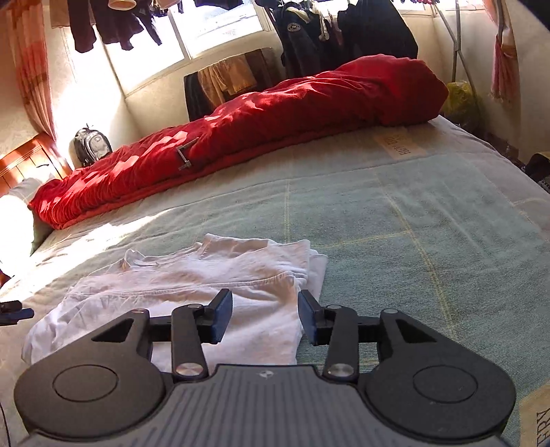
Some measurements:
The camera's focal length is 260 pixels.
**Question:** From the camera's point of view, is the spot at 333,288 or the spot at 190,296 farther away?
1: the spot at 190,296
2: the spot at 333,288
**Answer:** 1

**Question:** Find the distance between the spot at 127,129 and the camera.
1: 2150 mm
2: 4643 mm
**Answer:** 1

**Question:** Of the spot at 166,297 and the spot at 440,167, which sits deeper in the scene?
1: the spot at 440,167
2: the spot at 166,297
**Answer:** 1

